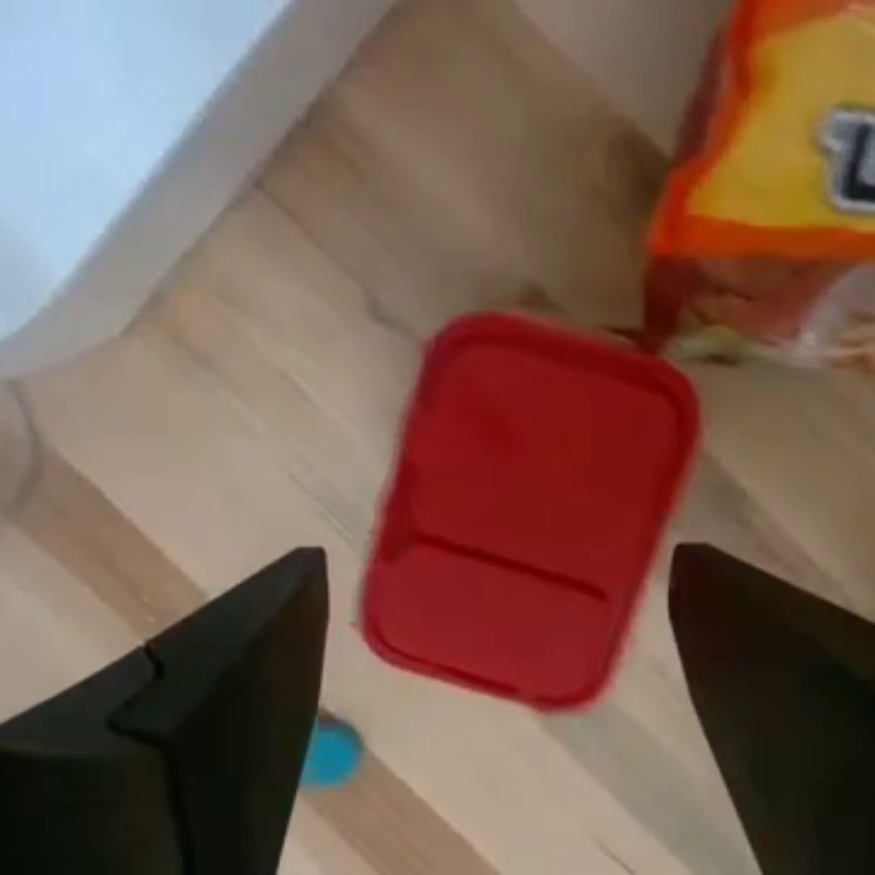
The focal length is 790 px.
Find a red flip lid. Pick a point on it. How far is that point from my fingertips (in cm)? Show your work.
Where the fingertips would meet: at (513, 582), depth ≈ 11.0 cm
Red flip lid: at (550, 428), depth ≈ 12.9 cm
Forward = object depth - fingertip depth = 12.9 - 11.0 = 1.9 cm
Right of the fingertips ≈ 0.8 cm
Down from the fingertips ≈ -2.2 cm
Straight-line distance = √(forward² + right² + down²) = √(1.9² + 0.8² + (-2.2)²) = 3.0 cm
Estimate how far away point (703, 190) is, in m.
0.129
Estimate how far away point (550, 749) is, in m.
0.223
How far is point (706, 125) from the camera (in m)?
0.139
